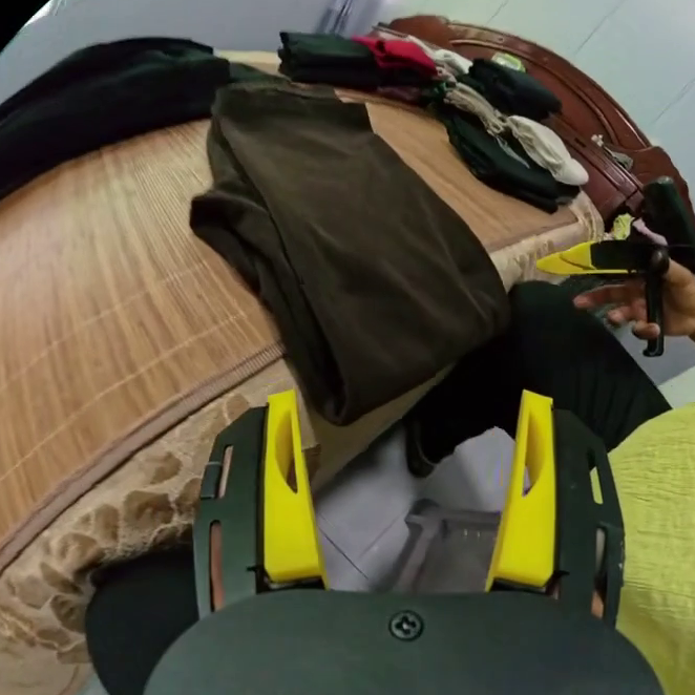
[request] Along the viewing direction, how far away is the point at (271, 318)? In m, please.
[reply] 0.239 m
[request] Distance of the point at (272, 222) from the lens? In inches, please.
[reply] 9.6 in
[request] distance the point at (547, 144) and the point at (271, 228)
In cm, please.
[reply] 108.6 cm
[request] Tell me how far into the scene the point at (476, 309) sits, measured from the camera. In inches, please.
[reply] 12.1 in
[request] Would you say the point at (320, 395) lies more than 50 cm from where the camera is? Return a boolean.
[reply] False
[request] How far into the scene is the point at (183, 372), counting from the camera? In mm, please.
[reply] 194 mm
